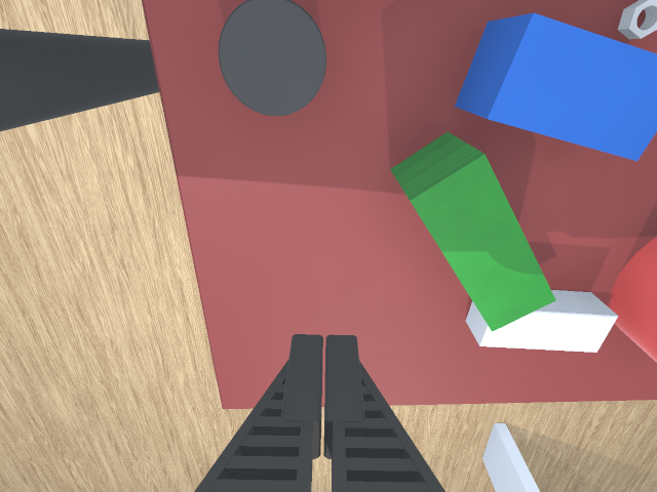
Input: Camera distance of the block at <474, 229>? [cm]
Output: 18.8 cm
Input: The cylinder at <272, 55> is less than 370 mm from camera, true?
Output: yes
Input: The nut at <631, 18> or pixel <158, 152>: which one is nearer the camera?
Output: the nut at <631, 18>
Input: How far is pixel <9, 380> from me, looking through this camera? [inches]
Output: 48.3 in
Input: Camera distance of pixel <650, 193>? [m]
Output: 0.241 m
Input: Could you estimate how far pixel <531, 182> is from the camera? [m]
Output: 0.235 m
